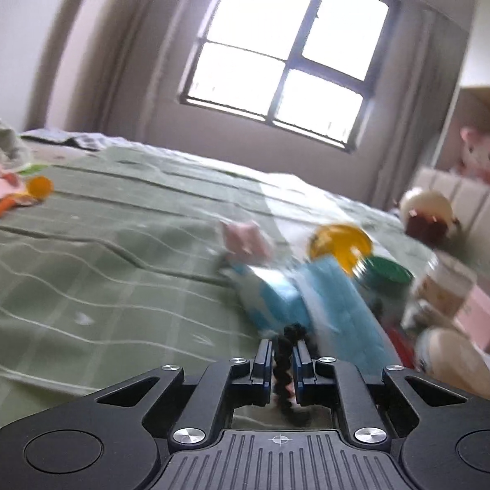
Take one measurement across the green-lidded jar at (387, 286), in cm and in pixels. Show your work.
True span ≈ 7.3 cm
Edges: (367, 256), (403, 310)
Span in the image = sqrt((403 - 367)^2 + (310 - 256)^2) = 65 px
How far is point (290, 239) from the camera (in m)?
0.560
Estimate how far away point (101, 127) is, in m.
1.784
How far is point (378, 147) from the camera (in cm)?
223.9
